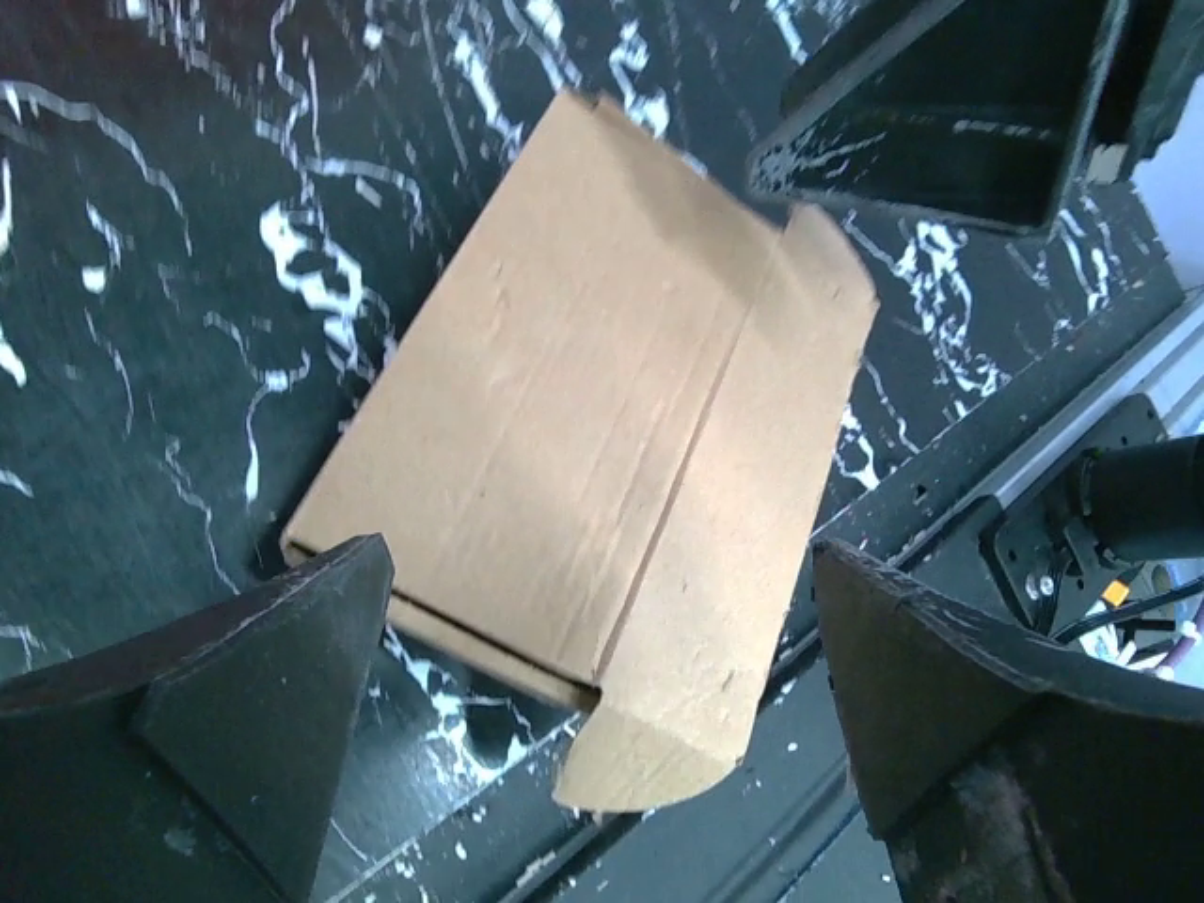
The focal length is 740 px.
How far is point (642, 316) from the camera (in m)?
0.233
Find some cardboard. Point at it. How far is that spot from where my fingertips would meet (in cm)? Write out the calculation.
Where the fingertips would meet: at (595, 553), depth ≈ 14.9 cm
Cardboard: at (587, 450), depth ≈ 21.4 cm
Forward = object depth − fingertip depth = 21.4 − 14.9 = 6.5 cm
Right of the fingertips ≈ -0.3 cm
Down from the fingertips ≈ -2.2 cm
Straight-line distance = √(forward² + right² + down²) = √(6.5² + (-0.3)² + (-2.2)²) = 6.9 cm
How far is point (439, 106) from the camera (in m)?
0.281
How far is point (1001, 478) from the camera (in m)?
0.402
